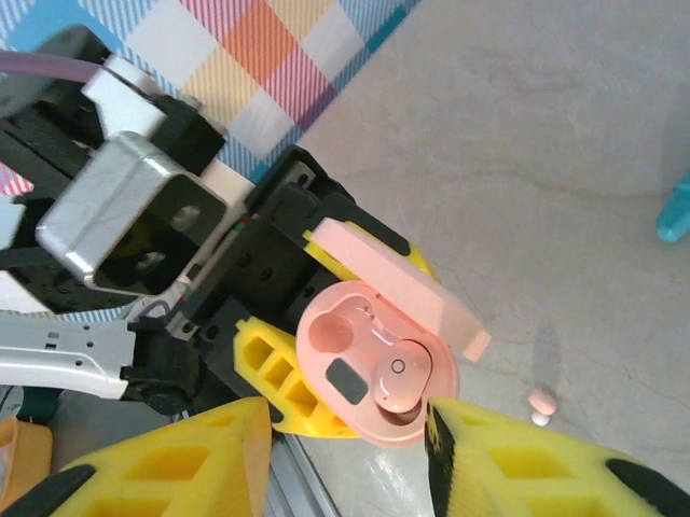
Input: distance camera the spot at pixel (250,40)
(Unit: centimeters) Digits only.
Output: 61.0
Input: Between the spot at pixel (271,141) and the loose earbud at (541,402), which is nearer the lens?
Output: loose earbud at (541,402)
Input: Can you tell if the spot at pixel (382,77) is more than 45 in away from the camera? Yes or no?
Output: No.
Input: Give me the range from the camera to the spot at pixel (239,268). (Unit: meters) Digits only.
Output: 0.173
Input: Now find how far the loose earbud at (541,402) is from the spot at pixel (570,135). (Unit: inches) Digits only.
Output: 10.2
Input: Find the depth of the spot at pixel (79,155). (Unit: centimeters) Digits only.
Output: 17.3
